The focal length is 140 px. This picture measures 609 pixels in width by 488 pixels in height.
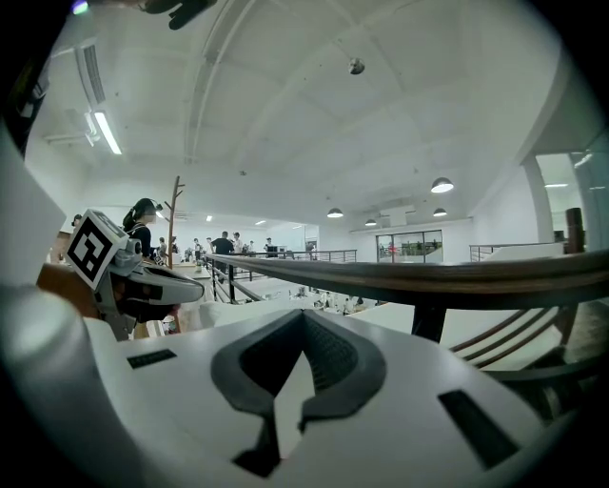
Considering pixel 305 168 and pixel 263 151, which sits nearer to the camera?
pixel 263 151

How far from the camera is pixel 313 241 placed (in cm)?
531.3

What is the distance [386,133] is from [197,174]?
4.88 m

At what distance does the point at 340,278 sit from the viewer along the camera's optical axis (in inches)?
13.36

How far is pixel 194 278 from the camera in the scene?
1507mm

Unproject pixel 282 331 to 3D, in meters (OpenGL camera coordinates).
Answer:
(-0.015, -0.057, -0.081)

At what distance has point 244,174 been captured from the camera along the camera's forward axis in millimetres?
3817

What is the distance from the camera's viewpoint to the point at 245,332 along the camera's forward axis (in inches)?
2.68

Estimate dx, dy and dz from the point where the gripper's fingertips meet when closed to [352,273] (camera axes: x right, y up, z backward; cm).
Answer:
(11.4, -2.1, -21.0)

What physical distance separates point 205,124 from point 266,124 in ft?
4.24

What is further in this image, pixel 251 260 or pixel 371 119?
pixel 371 119

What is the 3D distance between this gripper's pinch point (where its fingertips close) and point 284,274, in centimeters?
42.8

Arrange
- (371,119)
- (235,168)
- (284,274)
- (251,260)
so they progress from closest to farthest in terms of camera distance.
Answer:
(284,274) → (251,260) → (371,119) → (235,168)

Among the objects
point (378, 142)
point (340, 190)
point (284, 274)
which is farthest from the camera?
point (340, 190)

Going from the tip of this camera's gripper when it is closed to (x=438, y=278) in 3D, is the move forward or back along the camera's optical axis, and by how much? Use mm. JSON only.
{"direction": "forward", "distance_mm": 81}

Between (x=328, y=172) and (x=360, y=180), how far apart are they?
1.10 m

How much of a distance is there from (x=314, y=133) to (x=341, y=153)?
3.031 ft

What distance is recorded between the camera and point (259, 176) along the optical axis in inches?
159.82

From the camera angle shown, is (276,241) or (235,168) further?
(276,241)

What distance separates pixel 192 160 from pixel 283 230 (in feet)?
12.08

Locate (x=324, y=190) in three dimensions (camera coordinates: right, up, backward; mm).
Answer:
(694, 1857, -5086)

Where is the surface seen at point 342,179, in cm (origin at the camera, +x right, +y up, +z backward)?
(117.2, 198.6, -439.5)

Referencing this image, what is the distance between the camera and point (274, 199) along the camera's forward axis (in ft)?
15.12

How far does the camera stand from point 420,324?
8.17 inches

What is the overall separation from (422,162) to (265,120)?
401.1cm

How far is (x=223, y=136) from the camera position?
2535 millimetres

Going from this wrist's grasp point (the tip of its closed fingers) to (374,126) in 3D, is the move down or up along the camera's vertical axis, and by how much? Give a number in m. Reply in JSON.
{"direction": "up", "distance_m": 2.453}
